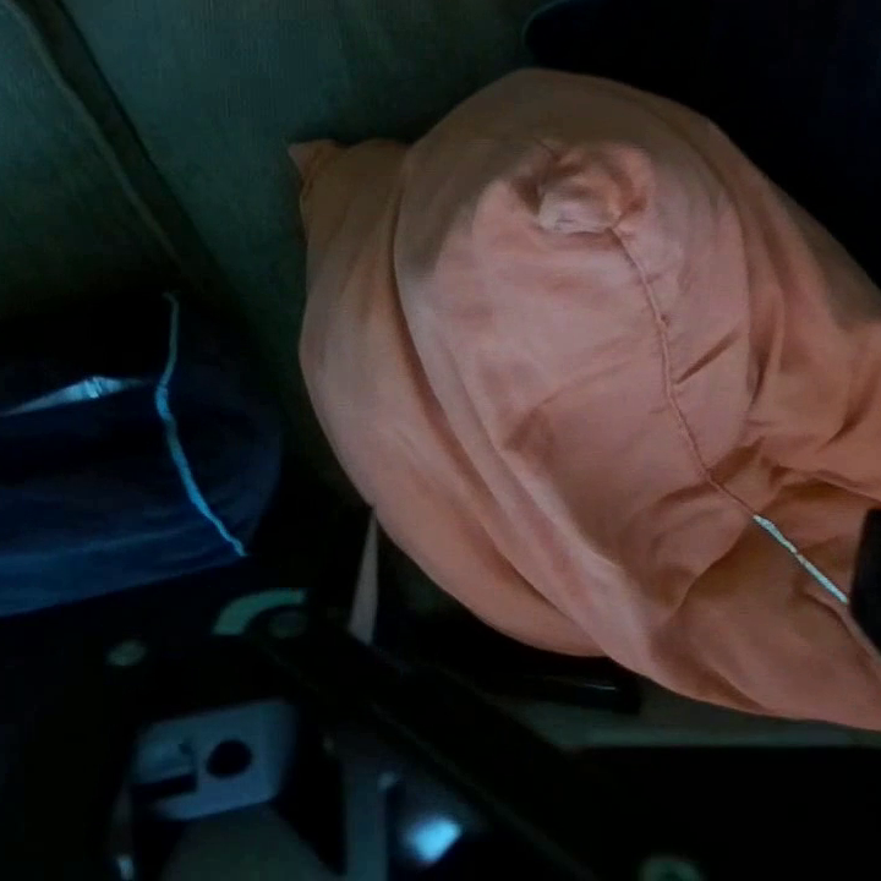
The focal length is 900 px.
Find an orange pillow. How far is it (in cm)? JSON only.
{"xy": [623, 395], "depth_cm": 36.8}
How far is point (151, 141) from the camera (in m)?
0.525
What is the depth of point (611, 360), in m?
0.342
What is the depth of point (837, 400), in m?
0.400
